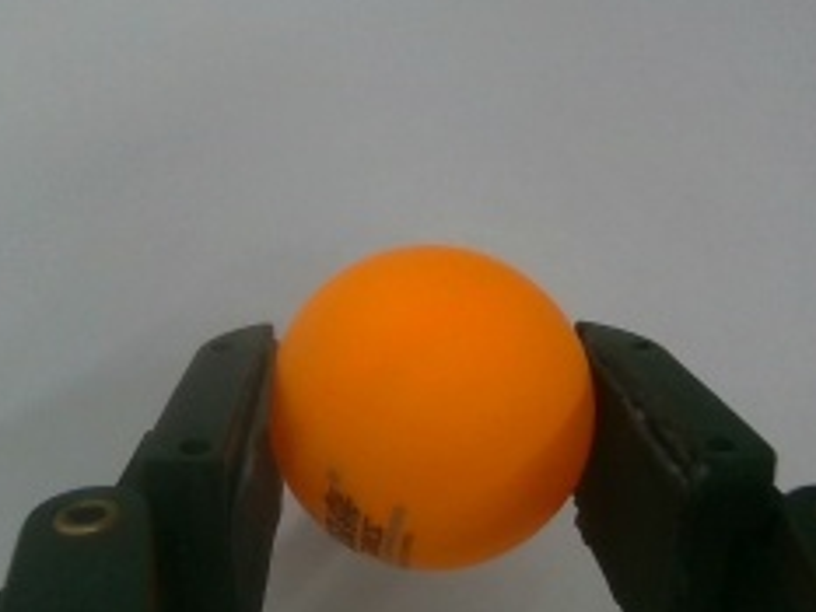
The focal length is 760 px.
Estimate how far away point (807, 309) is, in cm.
17.8
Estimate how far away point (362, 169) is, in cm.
18.1
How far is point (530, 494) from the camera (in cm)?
7.9
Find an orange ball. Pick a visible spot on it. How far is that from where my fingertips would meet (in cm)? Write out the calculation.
Where the fingertips would meet: at (415, 390), depth ≈ 11.4 cm
Orange ball: at (436, 400), depth ≈ 6.9 cm
Ahead = object depth - fingertip depth = 6.9 - 11.4 = -4.5 cm
Right of the fingertips ≈ -0.2 cm
Down from the fingertips ≈ -0.2 cm
Total distance = √(ahead² + right² + down²) = √((-4.5)² + (-0.2)² + (-0.2)²) = 4.5 cm
